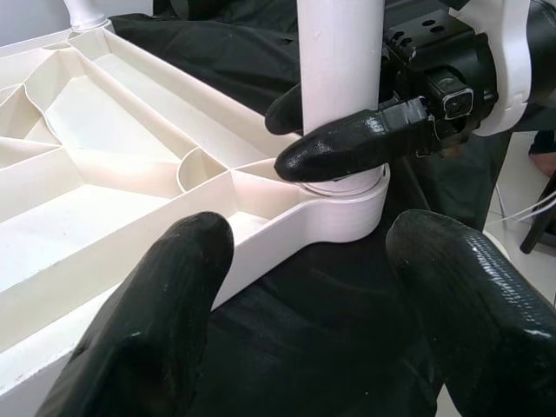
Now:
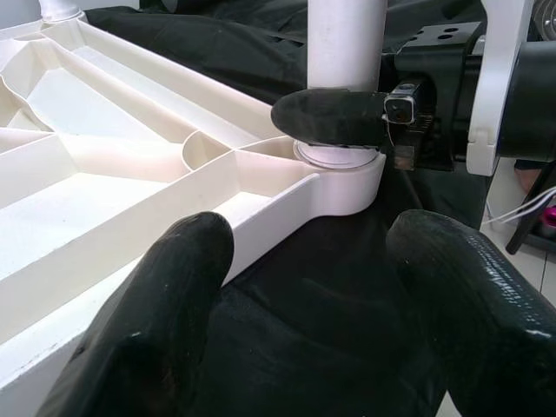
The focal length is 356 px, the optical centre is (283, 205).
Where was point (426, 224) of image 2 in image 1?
on the gripper
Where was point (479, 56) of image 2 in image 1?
moved
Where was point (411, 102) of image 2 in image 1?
moved
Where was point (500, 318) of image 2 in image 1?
on the gripper
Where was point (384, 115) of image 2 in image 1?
moved
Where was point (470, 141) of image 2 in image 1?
moved
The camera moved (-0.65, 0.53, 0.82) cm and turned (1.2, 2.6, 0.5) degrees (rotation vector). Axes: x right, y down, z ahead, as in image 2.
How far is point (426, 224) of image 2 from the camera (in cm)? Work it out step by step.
Match in image 1: it moves with the camera, so can't triangulate
Depth by eye ≈ 8.2 cm
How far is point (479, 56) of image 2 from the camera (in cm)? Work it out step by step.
Match in image 1: it moved, so can't triangulate
Depth by eye ≈ 12.1 cm
